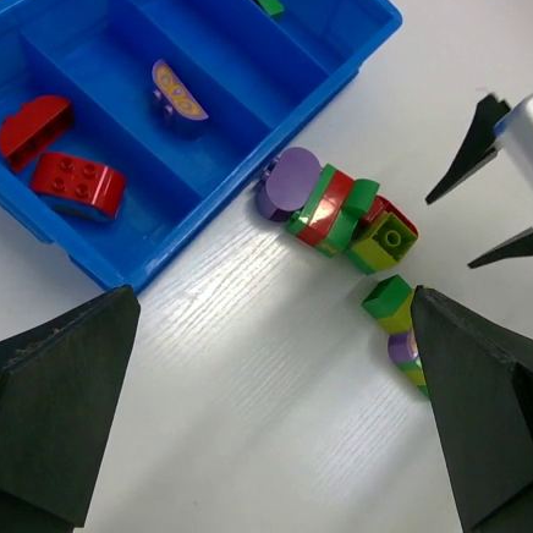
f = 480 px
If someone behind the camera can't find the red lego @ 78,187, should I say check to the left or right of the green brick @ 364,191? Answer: left
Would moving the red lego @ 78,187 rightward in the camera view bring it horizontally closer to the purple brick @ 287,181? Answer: yes
